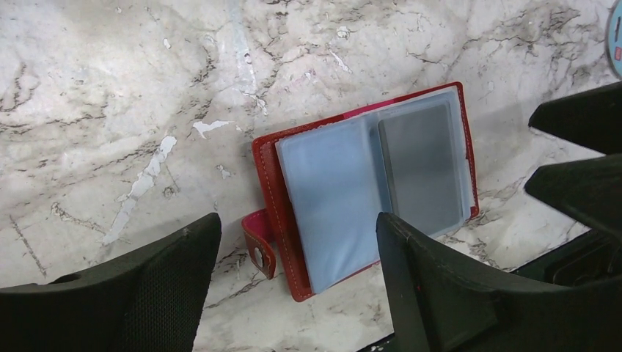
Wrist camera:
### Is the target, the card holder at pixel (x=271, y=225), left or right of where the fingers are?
Left

